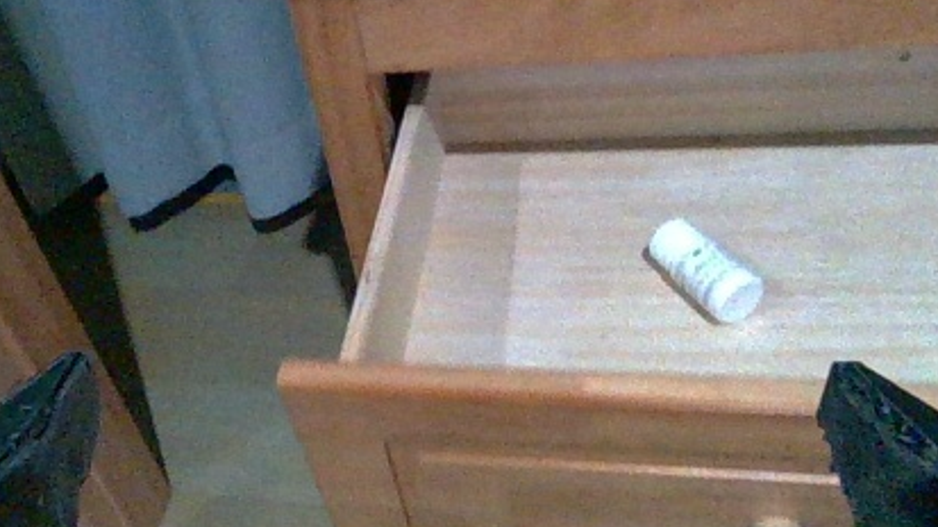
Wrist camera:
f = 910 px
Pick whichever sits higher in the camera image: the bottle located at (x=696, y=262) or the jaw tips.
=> the bottle located at (x=696, y=262)
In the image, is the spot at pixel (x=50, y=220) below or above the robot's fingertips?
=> above
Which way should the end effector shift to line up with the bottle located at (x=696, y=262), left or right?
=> right
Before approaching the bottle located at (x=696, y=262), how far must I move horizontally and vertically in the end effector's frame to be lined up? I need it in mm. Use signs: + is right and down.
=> [153, 183]
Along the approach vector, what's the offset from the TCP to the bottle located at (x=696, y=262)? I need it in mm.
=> 299
